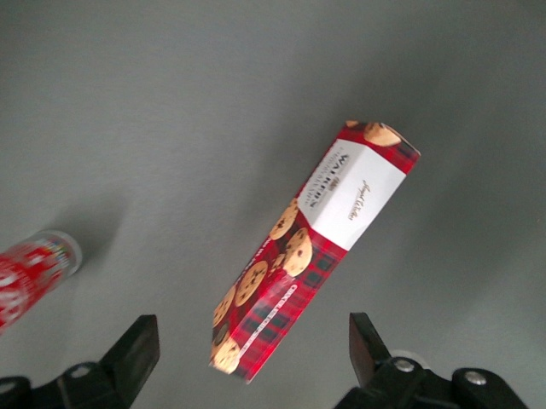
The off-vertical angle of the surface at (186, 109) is 90°.
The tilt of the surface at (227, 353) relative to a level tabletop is 11°.
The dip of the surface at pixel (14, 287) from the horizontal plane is 89°.
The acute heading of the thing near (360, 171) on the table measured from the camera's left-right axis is 56°.
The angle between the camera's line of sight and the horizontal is 76°.
